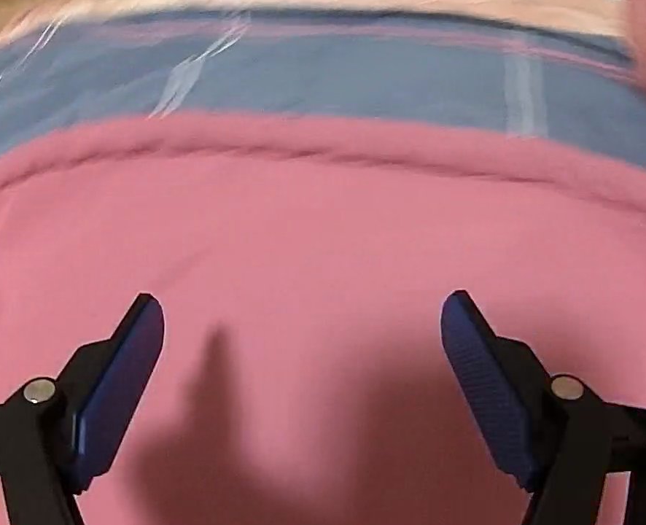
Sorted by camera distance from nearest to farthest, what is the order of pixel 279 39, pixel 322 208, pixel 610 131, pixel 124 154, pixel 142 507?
1. pixel 142 507
2. pixel 322 208
3. pixel 124 154
4. pixel 610 131
5. pixel 279 39

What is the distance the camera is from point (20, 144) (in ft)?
1.184

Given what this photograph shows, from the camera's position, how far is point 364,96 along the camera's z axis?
0.356 m

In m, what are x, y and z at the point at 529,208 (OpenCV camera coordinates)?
(0.084, -0.019, 0.168)

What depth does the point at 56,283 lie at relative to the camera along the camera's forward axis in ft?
0.572

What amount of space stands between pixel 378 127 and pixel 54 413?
0.565ft

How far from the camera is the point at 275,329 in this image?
15.4 cm

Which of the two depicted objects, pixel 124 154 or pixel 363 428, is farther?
pixel 124 154

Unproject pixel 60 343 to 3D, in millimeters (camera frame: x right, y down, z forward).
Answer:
(-107, 38, 161)

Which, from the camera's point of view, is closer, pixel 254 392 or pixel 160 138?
pixel 254 392

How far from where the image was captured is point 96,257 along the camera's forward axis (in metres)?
0.177

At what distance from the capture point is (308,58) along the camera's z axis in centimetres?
38.9

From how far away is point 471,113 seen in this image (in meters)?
0.340

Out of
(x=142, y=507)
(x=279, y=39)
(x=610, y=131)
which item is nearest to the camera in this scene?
(x=142, y=507)

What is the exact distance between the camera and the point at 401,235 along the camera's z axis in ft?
0.546

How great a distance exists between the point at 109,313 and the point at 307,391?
0.085m

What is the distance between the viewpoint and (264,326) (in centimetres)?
15.5

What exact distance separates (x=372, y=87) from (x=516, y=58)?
0.158 metres

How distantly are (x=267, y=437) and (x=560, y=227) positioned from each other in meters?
0.135

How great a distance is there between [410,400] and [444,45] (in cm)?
36.9

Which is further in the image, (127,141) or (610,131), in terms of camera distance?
(610,131)

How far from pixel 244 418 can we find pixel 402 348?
57 millimetres

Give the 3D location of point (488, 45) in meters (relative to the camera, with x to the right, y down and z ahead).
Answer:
(0.170, -0.210, 0.388)
